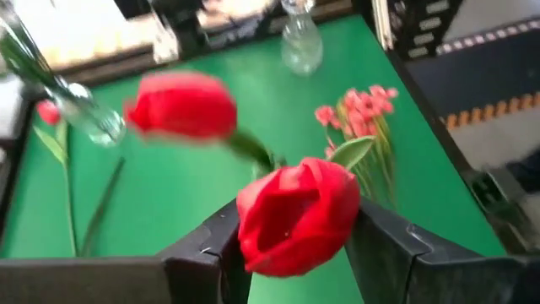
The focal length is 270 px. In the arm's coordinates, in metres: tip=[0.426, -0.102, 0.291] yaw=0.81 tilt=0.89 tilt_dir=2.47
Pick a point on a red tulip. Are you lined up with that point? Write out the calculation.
Red tulip: pixel (297, 214)
Spot straight below the gripper: (308, 281)
Offset right in the picture ≈ 0.000 m
Offset up in the picture ≈ -0.018 m (measured in the arm's xy plane; from this camera angle, the point appears above the landing spot)
Picture right, in the arm's axes = (cos(yaw), sin(yaw)) = (cos(0.81), sin(0.81)) = (0.689, 0.724)
Picture up, in the arm's axes = (-sin(yaw), cos(yaw)) = (-0.724, 0.689)
Move = offset right × picture right + offset up × picture up = 0.000 × (0.689, 0.724) + (-0.018) × (-0.724, 0.689) = (0.013, -0.012) m
New position = tip + move = (0.426, -0.102) + (0.013, -0.012) = (0.439, -0.114) m
Distance to move = √(0.013² + (-0.012)²) = 0.018 m
Lined up (within 0.02 m)? 0.018 < 0.02, so yes
